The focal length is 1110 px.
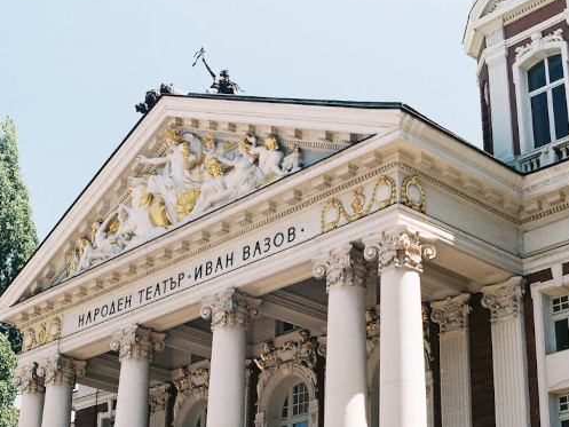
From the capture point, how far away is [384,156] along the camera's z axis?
25.4m

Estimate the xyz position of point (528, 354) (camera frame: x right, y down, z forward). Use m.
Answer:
(5.84, 3.37, 26.77)

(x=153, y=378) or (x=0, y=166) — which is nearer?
(x=153, y=378)

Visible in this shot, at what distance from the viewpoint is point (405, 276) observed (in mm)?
24521

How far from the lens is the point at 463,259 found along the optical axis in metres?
26.4

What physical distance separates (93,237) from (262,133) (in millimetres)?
7769

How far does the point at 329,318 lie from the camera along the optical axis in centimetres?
2569

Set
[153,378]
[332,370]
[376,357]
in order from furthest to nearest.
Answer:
[153,378] → [376,357] → [332,370]

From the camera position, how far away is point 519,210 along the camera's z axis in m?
27.7

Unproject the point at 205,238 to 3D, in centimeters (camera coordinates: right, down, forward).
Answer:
(-210, 67, 2955)

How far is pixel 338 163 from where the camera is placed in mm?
25924

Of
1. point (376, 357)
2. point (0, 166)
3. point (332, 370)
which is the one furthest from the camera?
point (0, 166)

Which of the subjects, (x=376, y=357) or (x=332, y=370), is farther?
(x=376, y=357)

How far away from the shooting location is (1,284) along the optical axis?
49.7 m

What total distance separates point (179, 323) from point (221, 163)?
15.6 ft

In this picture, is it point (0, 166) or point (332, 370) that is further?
point (0, 166)

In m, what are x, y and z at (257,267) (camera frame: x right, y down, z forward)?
(-0.69, 1.35, 27.93)

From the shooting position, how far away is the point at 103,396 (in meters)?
40.2

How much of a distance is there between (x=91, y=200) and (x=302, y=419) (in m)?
9.26

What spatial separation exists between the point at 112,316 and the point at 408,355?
11.6 metres

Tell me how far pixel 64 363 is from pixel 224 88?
32.3ft

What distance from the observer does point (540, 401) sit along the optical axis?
26050 millimetres

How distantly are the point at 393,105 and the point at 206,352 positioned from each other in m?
12.4
